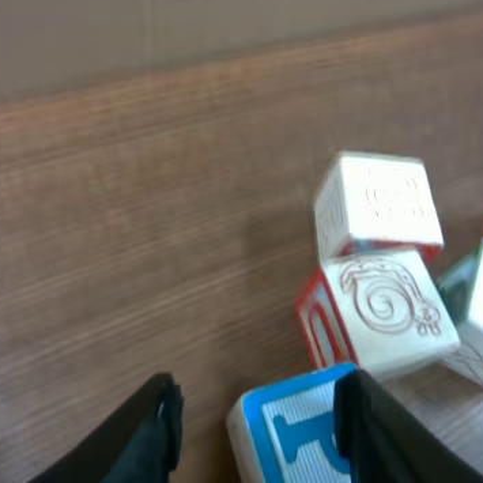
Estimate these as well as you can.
the red-lettered cube at 376,324 left/right of gripper:
Right
the red-lettered cube at 376,324 camera depth:
118 mm
